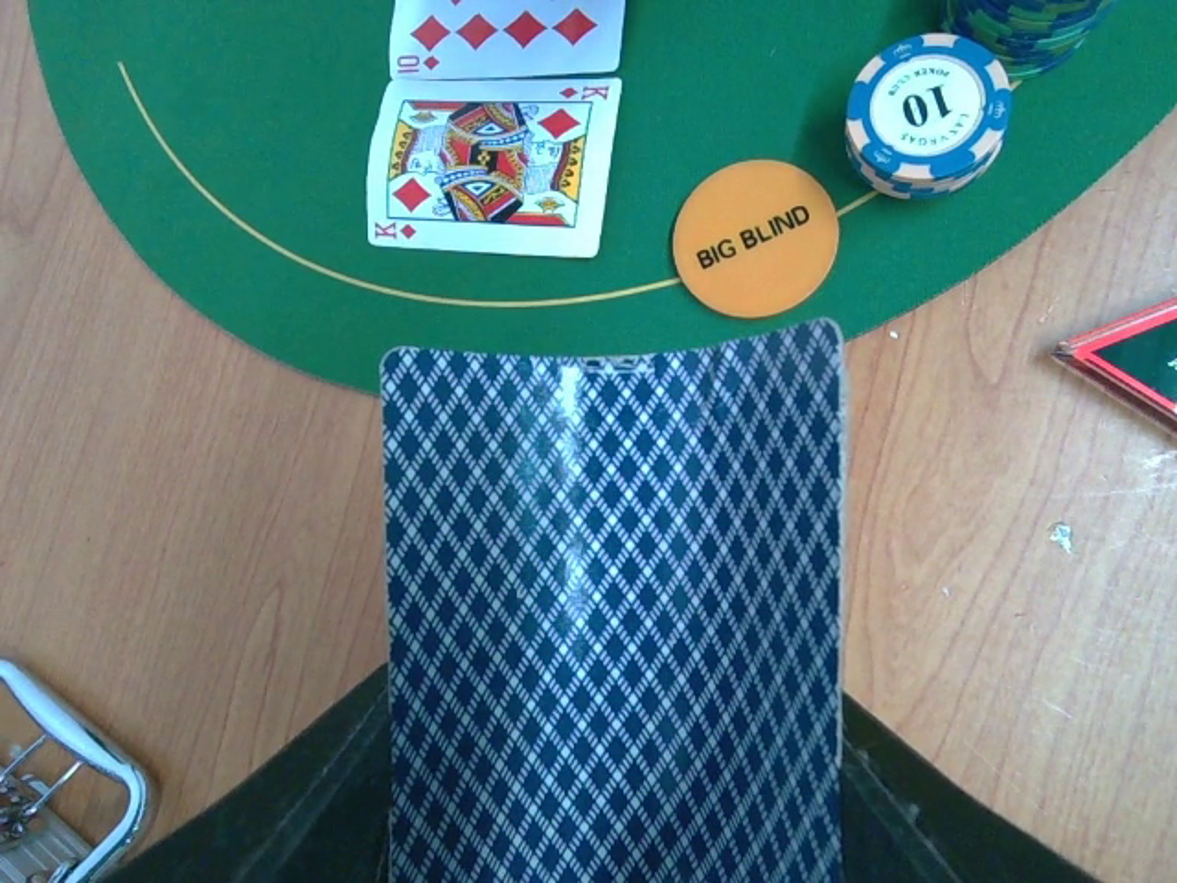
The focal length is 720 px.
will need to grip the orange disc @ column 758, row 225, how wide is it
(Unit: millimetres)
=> 48 mm
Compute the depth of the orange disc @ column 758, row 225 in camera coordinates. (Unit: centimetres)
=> 21.6 cm
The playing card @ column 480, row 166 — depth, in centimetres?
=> 24.1 cm
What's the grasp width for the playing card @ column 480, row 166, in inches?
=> 2.3 in
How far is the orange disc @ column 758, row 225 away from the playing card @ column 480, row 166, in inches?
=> 3.7 in
